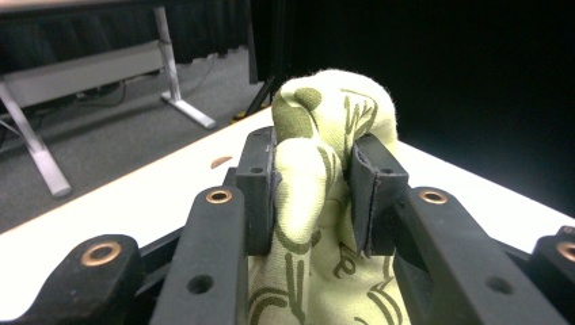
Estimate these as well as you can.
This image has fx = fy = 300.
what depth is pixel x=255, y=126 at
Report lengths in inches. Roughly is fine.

23 inches

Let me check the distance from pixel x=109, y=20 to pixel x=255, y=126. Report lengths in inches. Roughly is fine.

69 inches

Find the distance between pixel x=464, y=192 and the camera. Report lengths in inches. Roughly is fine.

17 inches

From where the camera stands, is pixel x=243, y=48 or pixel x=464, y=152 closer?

Pixel x=464, y=152

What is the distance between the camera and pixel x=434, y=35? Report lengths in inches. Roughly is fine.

32 inches

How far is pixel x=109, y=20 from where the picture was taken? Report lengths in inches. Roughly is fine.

69 inches

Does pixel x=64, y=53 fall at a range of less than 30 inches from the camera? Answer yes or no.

No

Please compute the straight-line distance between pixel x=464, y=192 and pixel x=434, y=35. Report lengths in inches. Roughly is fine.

23 inches

